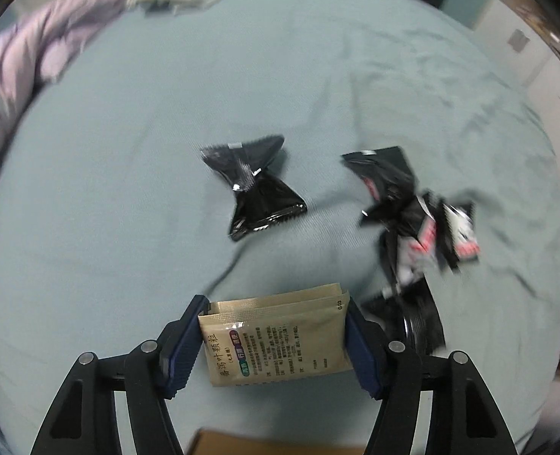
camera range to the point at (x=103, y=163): 18.1 cm.
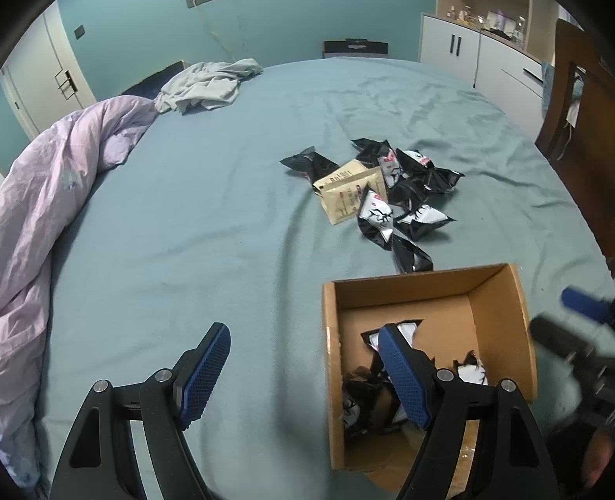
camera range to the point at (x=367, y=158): 30.5 cm.
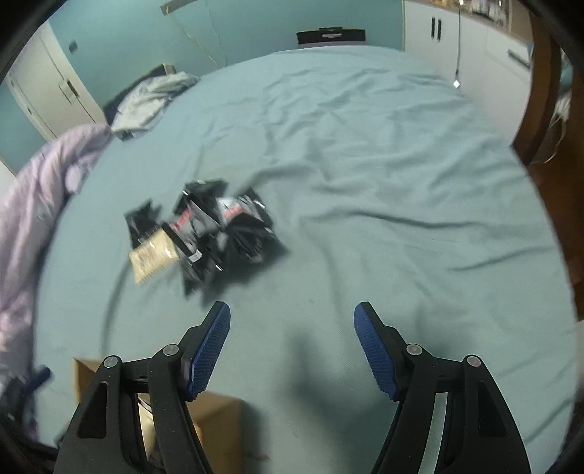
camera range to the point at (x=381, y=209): 21.8 cm.
